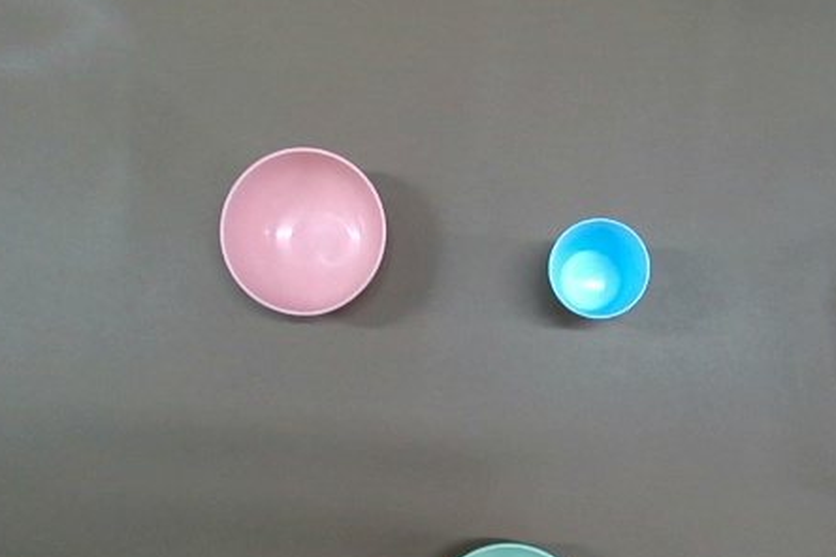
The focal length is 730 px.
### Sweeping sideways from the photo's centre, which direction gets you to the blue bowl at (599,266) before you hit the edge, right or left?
Right

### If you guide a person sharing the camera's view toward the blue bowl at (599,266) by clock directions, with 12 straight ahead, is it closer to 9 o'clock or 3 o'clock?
3 o'clock

